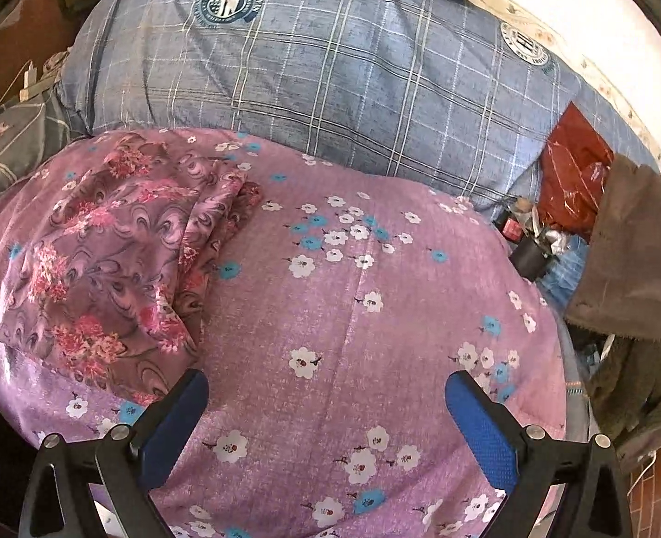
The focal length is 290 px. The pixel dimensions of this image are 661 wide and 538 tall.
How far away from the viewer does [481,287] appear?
0.285 meters

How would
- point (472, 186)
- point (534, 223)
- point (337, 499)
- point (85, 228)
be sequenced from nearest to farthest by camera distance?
point (337, 499)
point (85, 228)
point (534, 223)
point (472, 186)

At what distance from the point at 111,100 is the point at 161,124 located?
0.174 meters

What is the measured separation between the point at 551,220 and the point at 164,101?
2.592 feet

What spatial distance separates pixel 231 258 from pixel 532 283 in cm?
40.3

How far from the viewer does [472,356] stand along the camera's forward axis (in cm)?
22.6

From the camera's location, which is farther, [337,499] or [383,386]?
[383,386]

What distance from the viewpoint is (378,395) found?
19.2cm

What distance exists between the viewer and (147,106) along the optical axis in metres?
0.432

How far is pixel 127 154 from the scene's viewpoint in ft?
0.819

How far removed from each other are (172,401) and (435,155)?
19.86 inches

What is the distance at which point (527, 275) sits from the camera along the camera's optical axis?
0.348 metres

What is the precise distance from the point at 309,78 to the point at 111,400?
20.27 inches

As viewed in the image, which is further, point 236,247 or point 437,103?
point 437,103

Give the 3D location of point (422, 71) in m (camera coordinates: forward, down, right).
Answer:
(0.385, -0.342, 0.159)

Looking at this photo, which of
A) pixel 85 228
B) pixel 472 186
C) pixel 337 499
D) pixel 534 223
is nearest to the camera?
pixel 337 499

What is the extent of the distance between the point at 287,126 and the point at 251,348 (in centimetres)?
40.3

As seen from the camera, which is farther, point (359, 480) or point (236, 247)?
point (236, 247)

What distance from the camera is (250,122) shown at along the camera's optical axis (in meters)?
0.452

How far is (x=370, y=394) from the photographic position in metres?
0.192

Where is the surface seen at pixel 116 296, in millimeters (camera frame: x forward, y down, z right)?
(170, 18, -161)

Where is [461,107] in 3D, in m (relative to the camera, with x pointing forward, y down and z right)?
(0.406, -0.288, 0.231)

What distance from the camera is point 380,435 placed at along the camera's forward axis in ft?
0.571
